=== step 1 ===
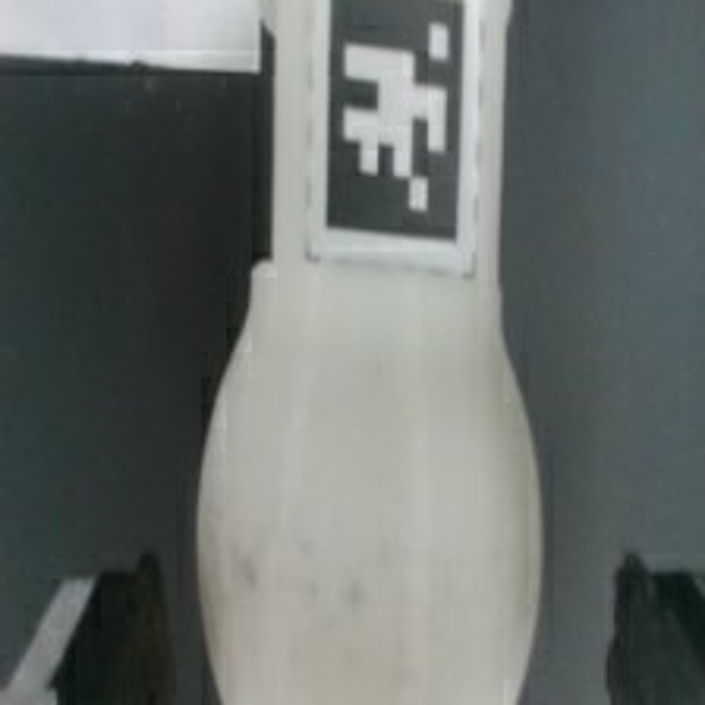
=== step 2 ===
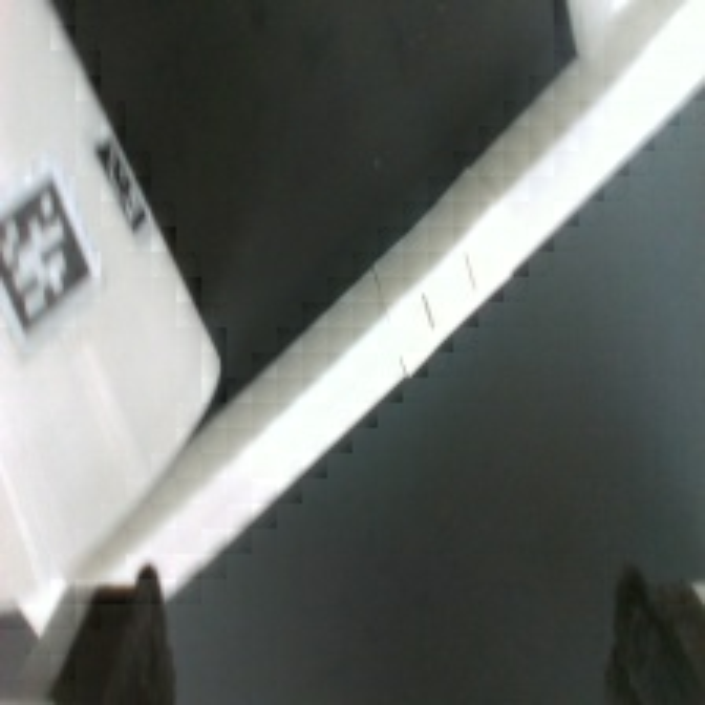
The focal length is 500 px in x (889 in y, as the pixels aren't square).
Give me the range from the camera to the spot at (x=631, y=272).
Approximately 26.1 cm.
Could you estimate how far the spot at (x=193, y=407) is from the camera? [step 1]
I'd estimate 12.1 cm.
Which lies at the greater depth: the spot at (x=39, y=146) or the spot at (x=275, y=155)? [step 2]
The farther one is the spot at (x=275, y=155).
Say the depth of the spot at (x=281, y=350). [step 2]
About 23.5 cm.
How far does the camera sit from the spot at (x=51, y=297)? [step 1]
About 11.9 cm from the camera.
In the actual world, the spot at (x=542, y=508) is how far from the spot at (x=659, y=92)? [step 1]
Around 5.9 cm.
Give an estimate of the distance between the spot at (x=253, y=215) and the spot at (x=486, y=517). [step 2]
About 16.1 cm.
